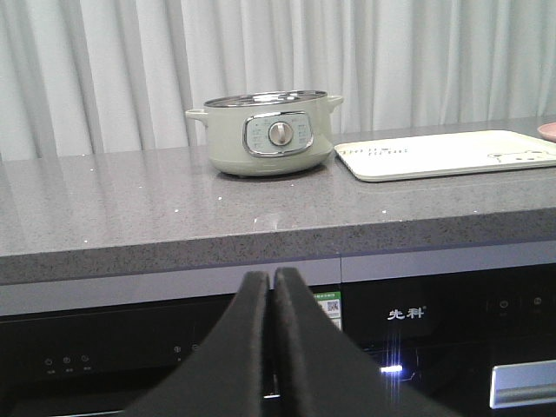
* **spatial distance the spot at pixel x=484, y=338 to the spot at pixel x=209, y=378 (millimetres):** 651
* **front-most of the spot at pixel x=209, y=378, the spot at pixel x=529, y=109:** spot at pixel x=209, y=378
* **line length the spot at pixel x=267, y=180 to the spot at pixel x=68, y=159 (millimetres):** 620
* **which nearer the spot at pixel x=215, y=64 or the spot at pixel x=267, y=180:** spot at pixel x=267, y=180
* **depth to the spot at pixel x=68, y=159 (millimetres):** 1105
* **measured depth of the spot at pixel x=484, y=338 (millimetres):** 610
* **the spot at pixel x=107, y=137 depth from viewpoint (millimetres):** 1144
